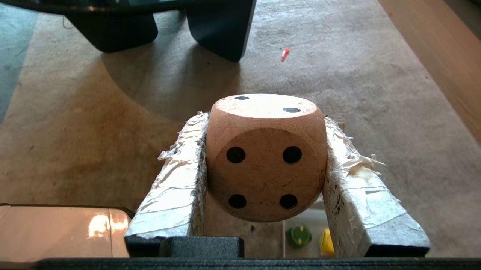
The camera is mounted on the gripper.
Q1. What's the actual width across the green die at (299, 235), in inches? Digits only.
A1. 2.3

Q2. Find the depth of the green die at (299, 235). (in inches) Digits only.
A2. 23.8

